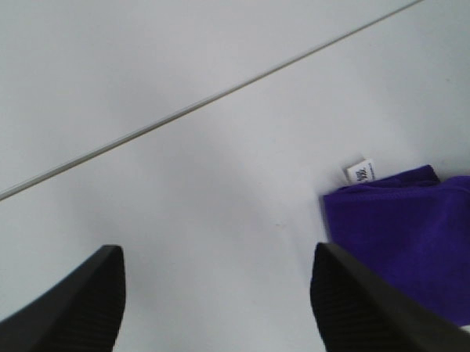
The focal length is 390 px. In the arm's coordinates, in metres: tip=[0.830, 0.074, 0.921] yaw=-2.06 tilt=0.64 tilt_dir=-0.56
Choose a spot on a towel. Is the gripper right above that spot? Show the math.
Towel: pixel (407, 227)
Going straight down, the gripper lands at: (199, 276)
Offset right in the image ~ 0.177 m
Offset up in the image ~ 0.043 m
Image right, in the arm's axes = (cos(yaw), sin(yaw)) = (cos(-2.06), sin(-2.06)) = (-0.470, -0.883)
Image up, in the arm's axes = (-sin(yaw), cos(yaw)) = (0.883, -0.470)
Move = offset right * image right + offset up * image up = 0.177 * (-0.470, -0.883) + 0.043 * (0.883, -0.470) = (-0.045, -0.177) m
Goal = tip + move = (0.830, 0.074) + (-0.045, -0.177) = (0.785, -0.103) m
Distance to move = sqrt((-0.045)**2 + (-0.177)**2) = 0.183 m
Lined up (within 0.02 m)? 0.183 >= 0.02, so no
